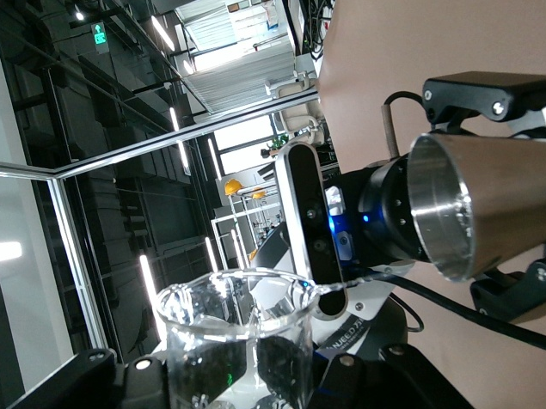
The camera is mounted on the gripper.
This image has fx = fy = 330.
Question: distance camera the cup located at (x=480, y=205)
Tell me briefly.
Answer: Estimated at 11.0 centimetres.

Question: how far away is the surface at (x=409, y=55) from the camera in this shot
Tell me briefly.
Answer: About 48.4 centimetres from the camera.

Question: The surface at (x=354, y=137) further away than the surface at (x=248, y=363)? Reply YES or NO.
Answer: YES.

Question: Looking at this photo, what's the depth of the surface at (x=463, y=70)? Tell me briefly.
Answer: It's 37.0 centimetres away.

Question: Estimate depth: the surface at (x=394, y=39). Tell me briefly.
Answer: Its depth is about 52.1 centimetres.

